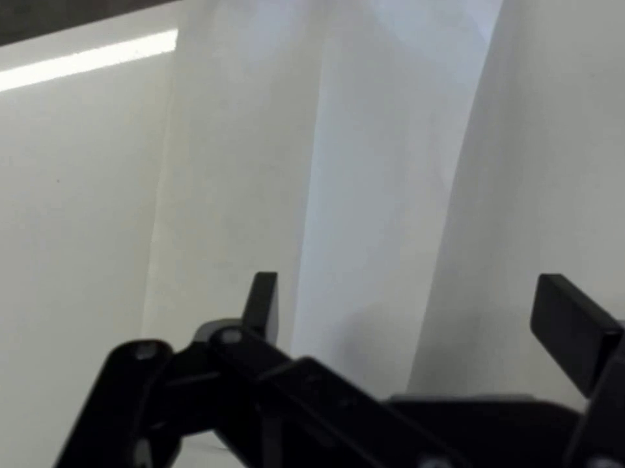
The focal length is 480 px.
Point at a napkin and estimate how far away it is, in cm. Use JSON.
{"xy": [379, 195], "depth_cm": 21.4}
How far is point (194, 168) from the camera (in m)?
0.236
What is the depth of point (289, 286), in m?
0.223
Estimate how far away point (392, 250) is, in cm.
21.3
